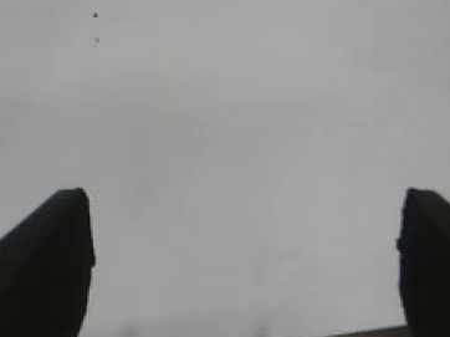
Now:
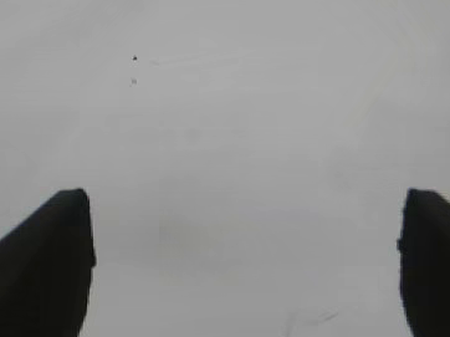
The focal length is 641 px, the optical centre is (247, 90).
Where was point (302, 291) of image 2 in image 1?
[273, 234]
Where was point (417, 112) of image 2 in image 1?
[372, 52]
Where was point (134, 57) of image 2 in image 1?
[94, 15]
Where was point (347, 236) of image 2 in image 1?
[311, 180]
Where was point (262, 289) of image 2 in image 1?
[236, 235]
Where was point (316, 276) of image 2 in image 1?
[284, 219]
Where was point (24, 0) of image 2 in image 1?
out of view
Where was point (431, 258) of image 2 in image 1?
on the gripper
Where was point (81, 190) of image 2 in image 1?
on the gripper
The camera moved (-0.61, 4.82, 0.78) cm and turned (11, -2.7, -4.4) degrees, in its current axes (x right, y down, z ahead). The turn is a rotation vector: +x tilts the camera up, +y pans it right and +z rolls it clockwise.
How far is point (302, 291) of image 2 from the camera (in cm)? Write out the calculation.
In image 1: (273, 234)
Lens distortion: small
Corrected for the turn = (273, 234) rotated by (-11, 2.7, 4.4) degrees = (289, 374)
Shift in y = 374 − 291 = 83 px
Pixels from centre = 374 − 90 = 284 px
Depth = (focal length × move down − pixels from centre × move ahead) ÷ shift = (641 × 4.82 − 284 × 0.78) ÷ 83 = (3089.62 − 221.52) ÷ 83 = 2868.1 ÷ 83 = 34.6 cm
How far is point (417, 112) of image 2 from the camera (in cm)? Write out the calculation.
In image 1: (372, 52)
Lens distortion: small
Corrected for the turn = (372, 52) rotated by (-11, 2.7, 4.4) degrees = (403, 187)
Shift in y = 187 − 112 = 75 px
Pixels from centre = 187 − 90 = 97 px
Depth = (focal length × move down − pixels from centre × move ahead) ÷ shift = (641 × 4.82 − 97 × 0.78) ÷ 75 = (3089.62 − 75.66) ÷ 75 = 3013.96 ÷ 75 = 40.2 cm
